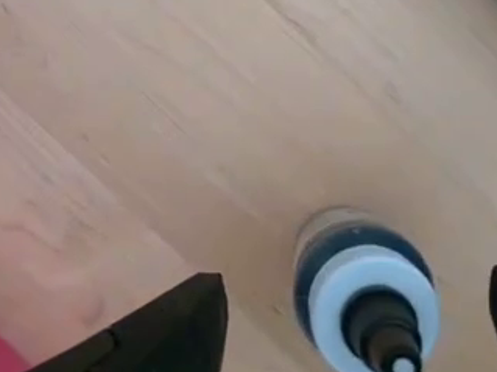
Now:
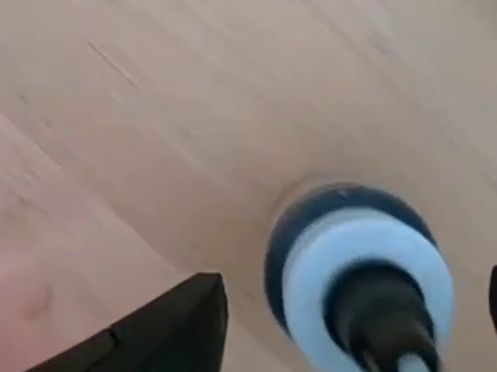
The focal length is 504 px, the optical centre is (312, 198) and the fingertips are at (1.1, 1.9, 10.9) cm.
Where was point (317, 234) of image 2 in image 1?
[334, 257]
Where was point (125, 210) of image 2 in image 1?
[168, 233]
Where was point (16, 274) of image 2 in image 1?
[75, 288]
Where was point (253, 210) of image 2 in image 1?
[279, 235]
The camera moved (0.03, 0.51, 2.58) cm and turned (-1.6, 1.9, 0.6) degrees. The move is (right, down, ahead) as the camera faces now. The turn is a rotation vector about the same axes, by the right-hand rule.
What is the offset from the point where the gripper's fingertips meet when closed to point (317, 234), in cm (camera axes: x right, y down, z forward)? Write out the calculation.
Match in image 1: (334, 257)
Lens distortion: small
Corrected for the turn = (334, 257) rotated by (1.6, -1.9, -0.6) degrees = (318, 243)
Shift in y = 243 − 234 = 9 px, too small to triangulate
Depth by eye ≈ 7.9 cm
Right of the camera = (x − centre x) × depth ÷ focal length = (317 − 312) × 7.9 ÷ 504 = 0.1 cm
Down from the camera = (y − centre y) × depth ÷ focal length = (234 − 198) × 7.9 ÷ 504 = 0.6 cm
Offset = (right, down, depth) − fingertips = (0.1, 0.6, 7.9) − (1.1, 1.9, 10.9) = (-1.0, -1.3, -3.0) cm
If I closed now, would that point be between the fingertips? no
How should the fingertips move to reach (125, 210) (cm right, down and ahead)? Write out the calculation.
Match in image 1: (168, 233)
Lens distortion: small
Corrected for the turn = (168, 233) rotated by (1.6, -1.9, -0.6) degrees = (150, 221)
Shift in x = 150 − 125 = 25 px
Pixels from centre = 150 − 312 = -162 px
Depth = (focal length × move right − pixels from centre × move ahead) ÷ shift = (504 × 0.03 − (-162) × 2.58) ÷ 25 = (15.12 − (-417.96)) ÷ 25 = 433.08 ÷ 25 = 17.3 cm
Right of the camera = (x − centre x) × depth ÷ focal length = (125 − 312) × 17.3 ÷ 504 = -6.4 cm
Down from the camera = (y − centre y) × depth ÷ focal length = (210 − 198) × 17.3 ÷ 504 = 0.4 cm
Offset = (right, down, depth) − fingertips = (-6.4, 0.4, 17.3) − (1.1, 1.9, 10.9) = (-7.5, -1.5, 6.4) cm
If I closed now, would that point be between the fingertips? no
